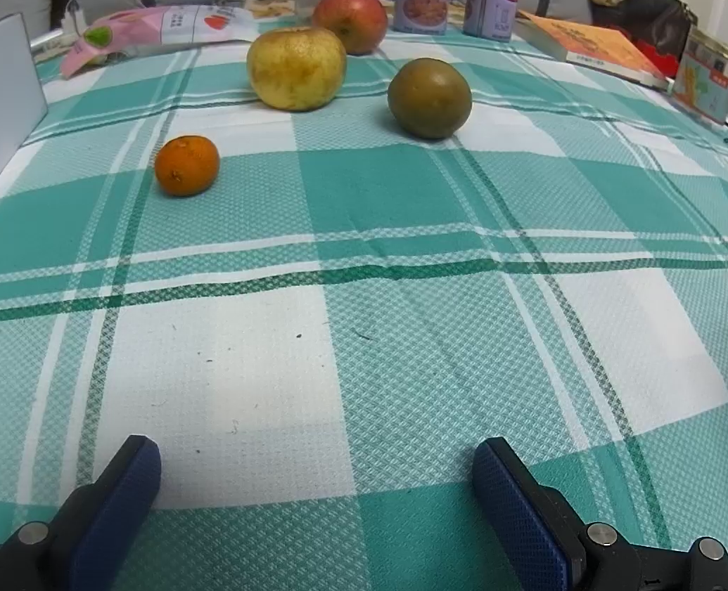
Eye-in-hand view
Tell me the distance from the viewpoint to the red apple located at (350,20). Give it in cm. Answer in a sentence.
The red apple located at (350,20) sits 31.7 centimetres from the camera.
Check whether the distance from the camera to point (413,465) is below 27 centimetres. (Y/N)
Y
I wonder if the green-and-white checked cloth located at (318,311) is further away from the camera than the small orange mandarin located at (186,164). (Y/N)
N
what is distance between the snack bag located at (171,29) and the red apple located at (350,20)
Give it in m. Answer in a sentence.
From the snack bag located at (171,29) to the red apple located at (350,20) it is 0.182 metres.
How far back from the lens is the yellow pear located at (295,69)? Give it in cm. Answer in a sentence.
The estimated depth of the yellow pear located at (295,69) from the camera is 22.8 centimetres.
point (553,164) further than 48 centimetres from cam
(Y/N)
N
